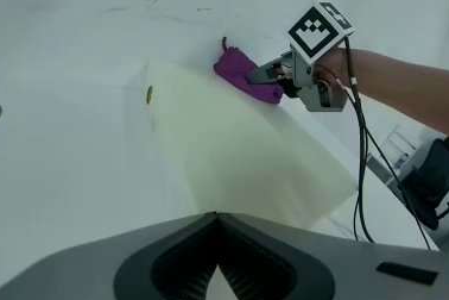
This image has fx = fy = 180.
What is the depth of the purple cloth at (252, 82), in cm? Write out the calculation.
Actual size: about 14.9 cm
Edges: (221, 56), (277, 104)
Apparent size = sqrt((277 - 221)^2 + (104 - 56)^2) = 74 px
Distance = focal length * actual size / apparent size = 180 * 14.9 / 74 = 36.2 cm
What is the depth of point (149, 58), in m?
0.311
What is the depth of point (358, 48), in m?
0.509
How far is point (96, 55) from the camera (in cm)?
26.8
